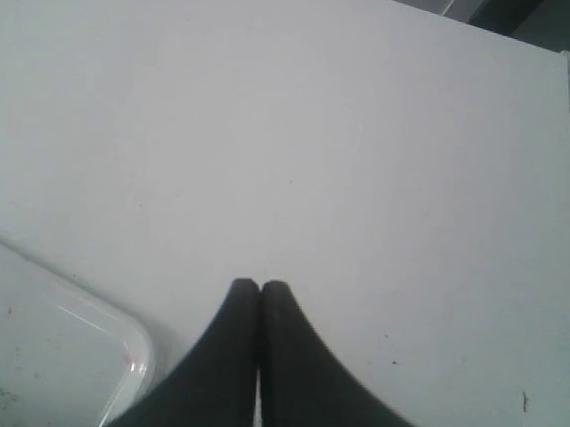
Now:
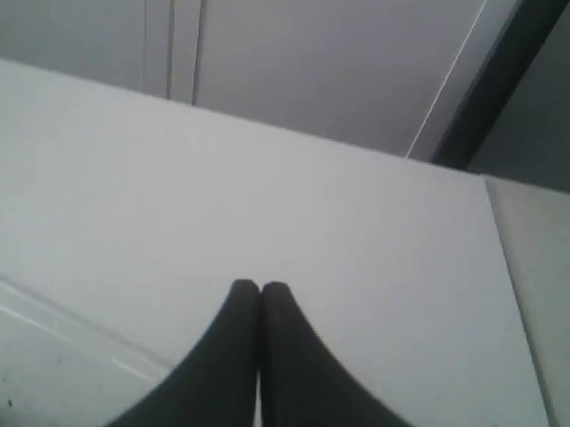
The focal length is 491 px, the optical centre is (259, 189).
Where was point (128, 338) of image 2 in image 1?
[92, 282]
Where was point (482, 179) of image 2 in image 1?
[564, 56]
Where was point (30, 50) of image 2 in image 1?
out of view
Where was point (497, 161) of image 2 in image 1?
out of view
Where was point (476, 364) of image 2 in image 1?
[512, 316]
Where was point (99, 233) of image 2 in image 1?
[53, 135]
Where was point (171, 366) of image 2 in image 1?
[145, 319]
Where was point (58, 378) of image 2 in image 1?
[7, 335]
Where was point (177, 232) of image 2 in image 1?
[155, 135]
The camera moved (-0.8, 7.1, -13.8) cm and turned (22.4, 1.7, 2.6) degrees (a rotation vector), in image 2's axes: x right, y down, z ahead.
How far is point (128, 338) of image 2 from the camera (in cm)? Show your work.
Match in image 1: (92, 282)
Lens distortion: small
Corrected for the turn = (92, 282) rotated by (-22.4, -1.7, -2.6) degrees = (54, 522)
Shift in y = 522 − 338 = 184 px
Pixels from centre = 522 − 189 = 333 px
Depth = (focal length × move down − pixels from centre × move ahead) / shift = (491 × 7.1 − 333 × (-13.8)) / 184 = (3486.1 − (-4595.4)) / 184 = 8081.5 / 184 = 43.9 cm
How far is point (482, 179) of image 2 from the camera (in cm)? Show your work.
Match in image 1: (564, 56)
Lens distortion: small
Corrected for the turn = (564, 56) rotated by (-22.4, -1.7, -2.6) degrees = (533, 239)
Shift in y = 239 − 179 = 60 px
Pixels from centre = 239 − 189 = 50 px
Depth = (focal length × move down − pixels from centre × move ahead) / shift = (491 × 7.1 − 50 × (-13.8)) / 60 = (3486.1 − (-690)) / 60 = 4176.1 / 60 = 69.6 cm
